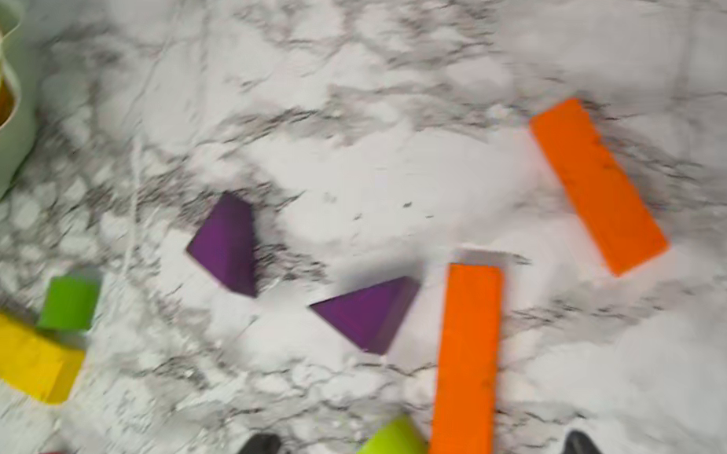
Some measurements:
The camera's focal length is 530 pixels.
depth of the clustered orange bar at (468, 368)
~0.264 m
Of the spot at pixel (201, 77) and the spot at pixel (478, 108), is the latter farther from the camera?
nope
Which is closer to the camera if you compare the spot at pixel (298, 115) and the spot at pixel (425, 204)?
the spot at pixel (425, 204)
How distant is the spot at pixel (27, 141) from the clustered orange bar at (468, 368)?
~0.354 m
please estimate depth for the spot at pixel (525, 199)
~0.286 m
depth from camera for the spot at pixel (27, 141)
~0.413 m
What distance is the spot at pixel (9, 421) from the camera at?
~0.378 m
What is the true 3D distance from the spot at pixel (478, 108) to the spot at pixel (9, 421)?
~0.351 m
